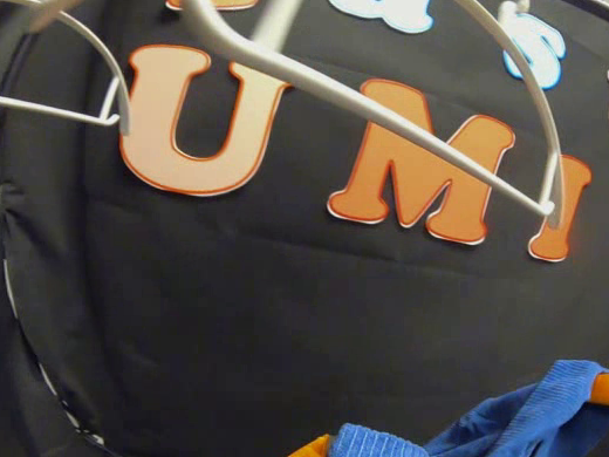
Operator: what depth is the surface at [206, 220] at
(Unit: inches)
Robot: About 26.4 inches
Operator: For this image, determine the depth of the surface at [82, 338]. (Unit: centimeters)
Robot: About 74.7 centimeters
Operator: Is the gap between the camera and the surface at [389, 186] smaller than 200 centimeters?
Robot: Yes
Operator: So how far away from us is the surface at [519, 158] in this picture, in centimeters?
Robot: About 69.4 centimeters
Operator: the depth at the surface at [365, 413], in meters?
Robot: About 0.796 meters
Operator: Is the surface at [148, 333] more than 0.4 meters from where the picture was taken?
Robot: Yes
